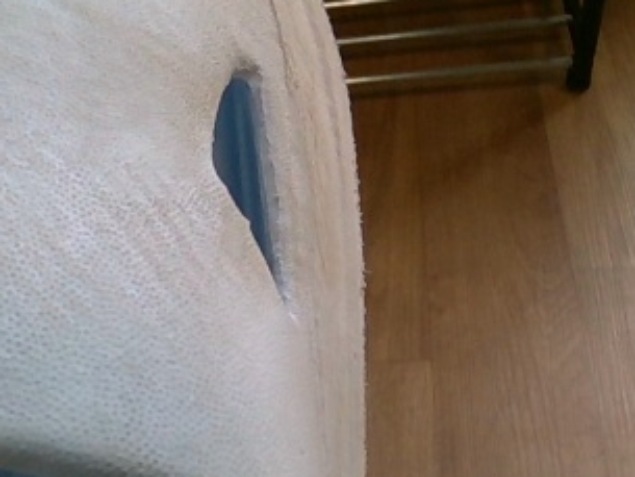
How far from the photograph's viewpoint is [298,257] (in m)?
0.086

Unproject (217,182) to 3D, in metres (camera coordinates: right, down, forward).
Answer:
(-0.009, -0.005, 0.078)

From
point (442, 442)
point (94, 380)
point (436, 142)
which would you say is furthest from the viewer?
point (436, 142)

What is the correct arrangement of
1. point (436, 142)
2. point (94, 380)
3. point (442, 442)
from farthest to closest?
point (436, 142)
point (442, 442)
point (94, 380)

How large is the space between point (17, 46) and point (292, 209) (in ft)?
0.101

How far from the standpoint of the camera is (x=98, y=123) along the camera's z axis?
71 mm

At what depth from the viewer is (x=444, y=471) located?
560 millimetres

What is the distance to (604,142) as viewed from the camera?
2.431 ft

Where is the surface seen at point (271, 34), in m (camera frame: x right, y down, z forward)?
(-0.005, -0.022, 0.094)

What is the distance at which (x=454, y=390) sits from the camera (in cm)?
59.9

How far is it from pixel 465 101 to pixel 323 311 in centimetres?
73.0

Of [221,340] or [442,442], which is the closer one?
[221,340]

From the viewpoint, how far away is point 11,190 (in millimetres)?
64

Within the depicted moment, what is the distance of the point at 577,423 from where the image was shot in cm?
57.2

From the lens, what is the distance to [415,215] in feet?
2.334

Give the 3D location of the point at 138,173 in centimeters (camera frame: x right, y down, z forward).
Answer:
(-1.5, -0.5, 7.0)

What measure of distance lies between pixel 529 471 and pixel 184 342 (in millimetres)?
531

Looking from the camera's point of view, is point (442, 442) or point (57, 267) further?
point (442, 442)

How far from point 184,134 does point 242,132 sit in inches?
0.60

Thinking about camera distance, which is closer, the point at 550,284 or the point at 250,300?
the point at 250,300

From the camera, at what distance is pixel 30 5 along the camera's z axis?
0.075 metres
